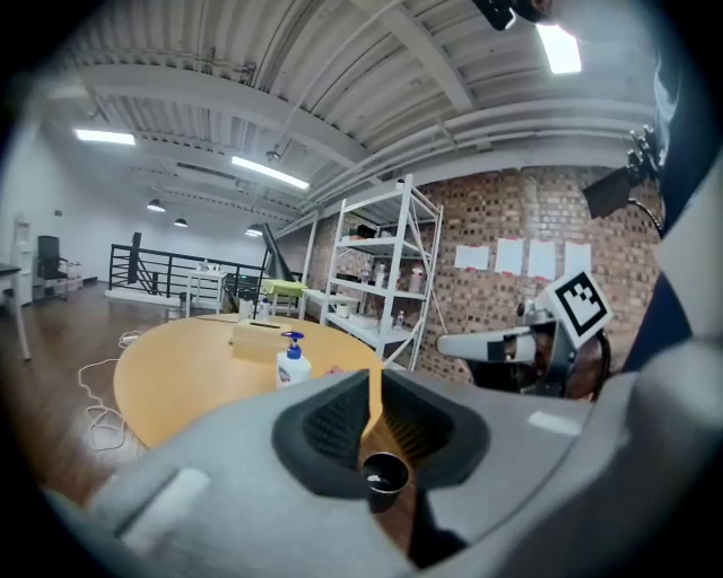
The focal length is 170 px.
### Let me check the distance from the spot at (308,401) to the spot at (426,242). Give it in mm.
1808 millimeters

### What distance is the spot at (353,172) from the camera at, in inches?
86.3 inches

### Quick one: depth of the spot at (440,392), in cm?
7.5 centimeters

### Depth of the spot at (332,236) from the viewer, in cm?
336.5 centimeters

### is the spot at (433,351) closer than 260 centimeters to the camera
yes

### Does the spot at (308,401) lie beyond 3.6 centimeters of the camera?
yes

